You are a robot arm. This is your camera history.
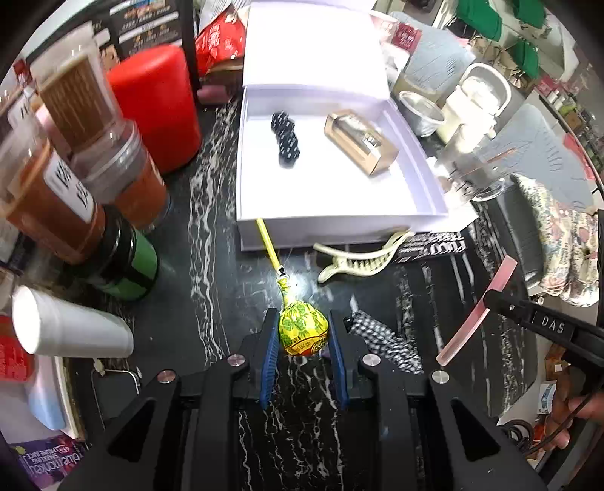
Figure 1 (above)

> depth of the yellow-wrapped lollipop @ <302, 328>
About 104 mm from the camera.
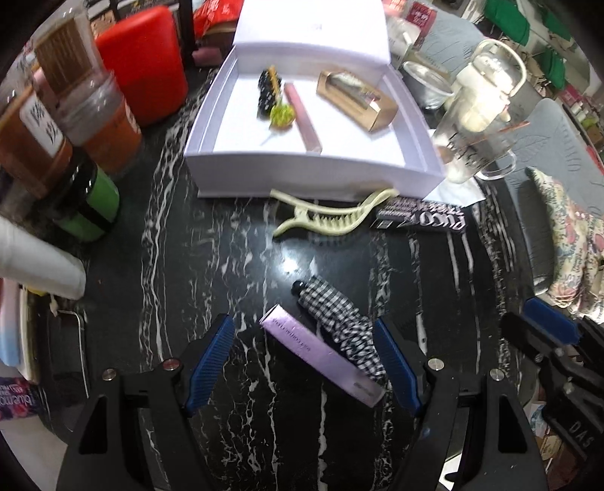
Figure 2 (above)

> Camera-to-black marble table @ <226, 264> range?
It's roughly 182 mm from the lens.
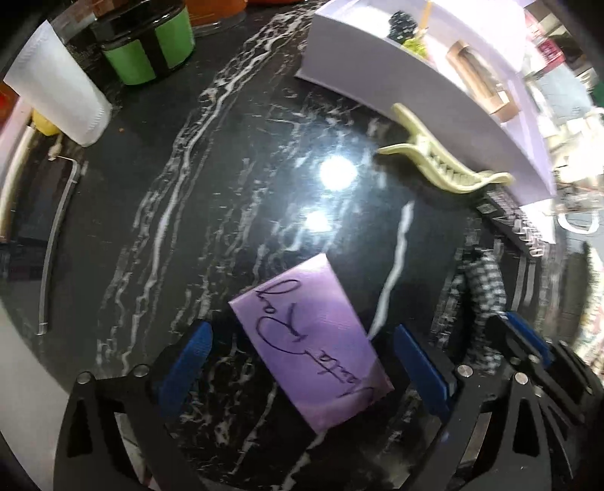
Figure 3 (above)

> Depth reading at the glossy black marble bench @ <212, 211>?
The depth is 118 mm.
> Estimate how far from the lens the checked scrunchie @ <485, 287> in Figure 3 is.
The depth is 118 mm.
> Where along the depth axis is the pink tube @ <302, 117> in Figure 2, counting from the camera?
Depth: 224 mm.
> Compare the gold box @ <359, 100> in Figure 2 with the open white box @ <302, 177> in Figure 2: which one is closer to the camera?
It looks like the open white box is nearer.
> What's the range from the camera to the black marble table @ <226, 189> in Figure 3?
I'd say 119 mm.
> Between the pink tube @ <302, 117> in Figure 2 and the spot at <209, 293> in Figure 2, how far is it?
approx 204 mm
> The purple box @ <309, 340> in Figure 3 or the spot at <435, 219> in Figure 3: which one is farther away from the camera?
The spot at <435, 219> in Figure 3 is further away.
